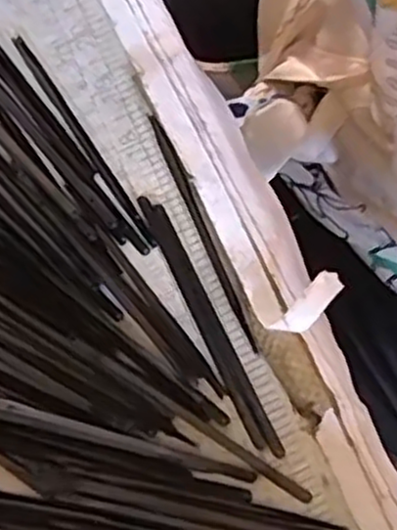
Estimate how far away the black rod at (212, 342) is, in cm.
26.8
